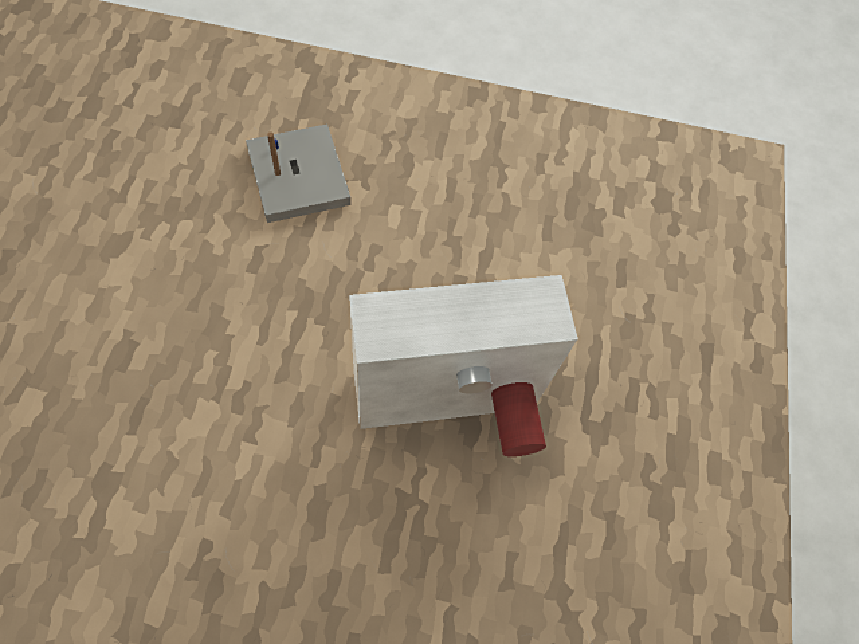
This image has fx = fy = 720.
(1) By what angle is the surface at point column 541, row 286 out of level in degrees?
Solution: 0
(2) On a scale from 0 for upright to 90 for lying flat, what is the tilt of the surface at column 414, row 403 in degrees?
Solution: 0
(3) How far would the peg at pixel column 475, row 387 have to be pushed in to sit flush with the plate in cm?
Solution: 1.2
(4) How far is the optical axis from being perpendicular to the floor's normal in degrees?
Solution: 64
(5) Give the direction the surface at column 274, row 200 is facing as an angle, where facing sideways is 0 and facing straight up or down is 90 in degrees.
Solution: 90
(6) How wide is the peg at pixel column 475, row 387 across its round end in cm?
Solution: 2.4
